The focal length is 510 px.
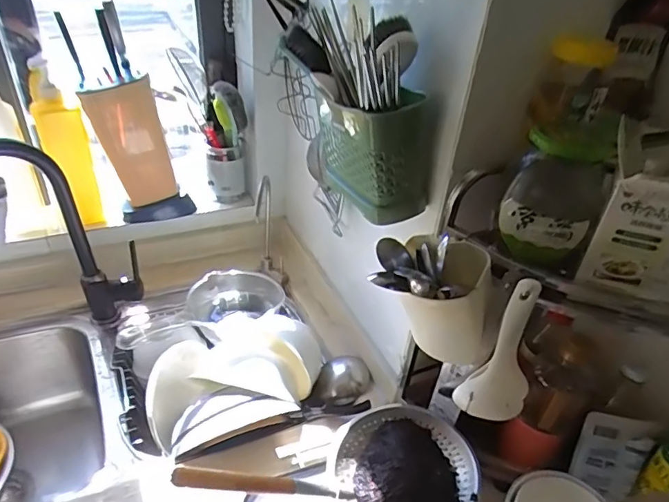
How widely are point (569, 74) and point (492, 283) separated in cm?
22.3

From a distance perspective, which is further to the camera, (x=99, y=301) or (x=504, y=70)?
(x=99, y=301)

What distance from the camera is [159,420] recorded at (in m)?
0.771

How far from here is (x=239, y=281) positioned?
3.150 feet

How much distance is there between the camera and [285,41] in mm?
564

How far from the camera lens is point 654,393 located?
0.597m

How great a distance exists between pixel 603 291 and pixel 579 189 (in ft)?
0.345

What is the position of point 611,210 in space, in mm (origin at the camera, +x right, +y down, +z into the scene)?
(249, -36, 456)

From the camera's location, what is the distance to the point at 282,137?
1.002 m

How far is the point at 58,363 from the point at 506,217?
822mm

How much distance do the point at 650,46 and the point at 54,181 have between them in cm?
78.5

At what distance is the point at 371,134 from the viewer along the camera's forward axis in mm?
539

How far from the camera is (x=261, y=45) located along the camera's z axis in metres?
0.846

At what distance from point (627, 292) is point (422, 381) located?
13.17 inches

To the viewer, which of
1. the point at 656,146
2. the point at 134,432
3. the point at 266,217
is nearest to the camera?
the point at 656,146

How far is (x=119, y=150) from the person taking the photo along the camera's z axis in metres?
1.142

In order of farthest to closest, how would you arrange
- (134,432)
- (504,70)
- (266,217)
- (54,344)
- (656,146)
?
(266,217)
(54,344)
(134,432)
(504,70)
(656,146)

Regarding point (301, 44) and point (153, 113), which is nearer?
point (301, 44)

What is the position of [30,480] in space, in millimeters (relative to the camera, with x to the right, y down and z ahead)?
(-513, 387, 836)

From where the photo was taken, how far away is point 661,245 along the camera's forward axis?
1.497 ft

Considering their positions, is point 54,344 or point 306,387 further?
point 54,344

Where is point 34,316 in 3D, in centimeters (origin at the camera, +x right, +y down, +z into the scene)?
(-52.3, 11.6, 88.8)

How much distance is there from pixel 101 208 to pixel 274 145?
339 millimetres
